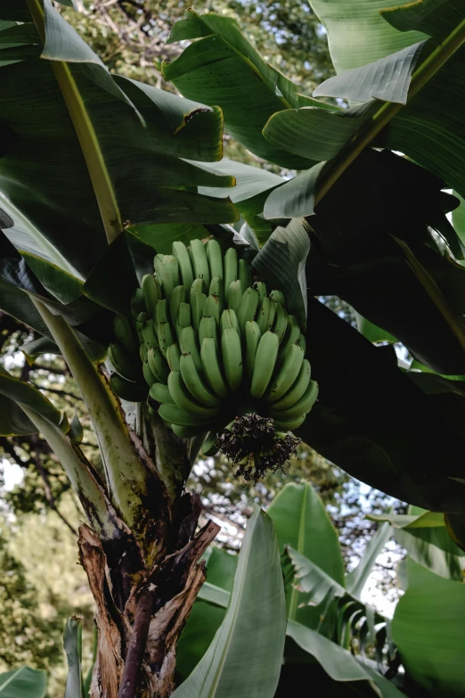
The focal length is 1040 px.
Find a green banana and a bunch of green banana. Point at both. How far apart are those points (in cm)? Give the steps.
Green banana: at (264, 363), depth ≈ 213.4 cm
Bunch of green banana: at (216, 349), depth ≈ 214.3 cm
Offset across the image ≈ 10.3 cm
Depth offset = 214.3 − 213.4 = 0.9 cm
Distance = √(offset across the image² + depth offset²) = √(10.3² + 0.9²) = 10.3 cm
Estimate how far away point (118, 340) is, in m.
2.382
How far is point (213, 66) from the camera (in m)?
2.369
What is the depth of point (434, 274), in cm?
268.4
